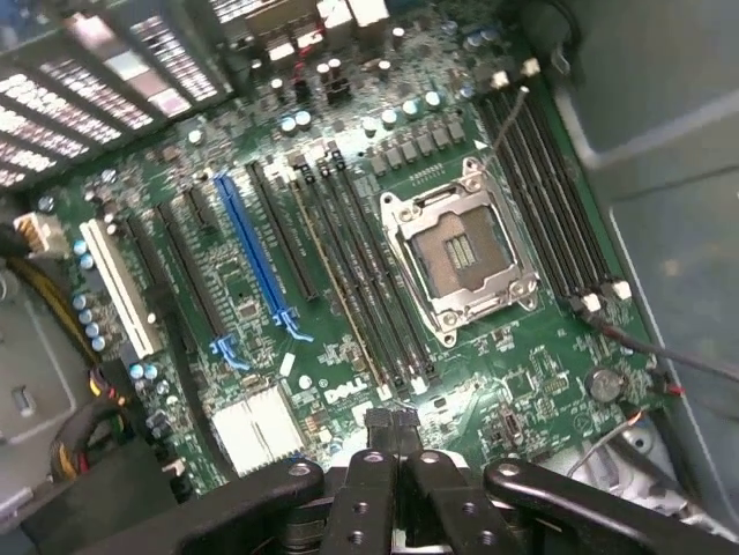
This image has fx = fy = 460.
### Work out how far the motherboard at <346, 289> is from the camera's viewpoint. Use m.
0.282m

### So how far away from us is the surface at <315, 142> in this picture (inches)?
11.1in

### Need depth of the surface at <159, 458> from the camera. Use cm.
27.8cm

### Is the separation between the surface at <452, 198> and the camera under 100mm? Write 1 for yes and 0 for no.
0

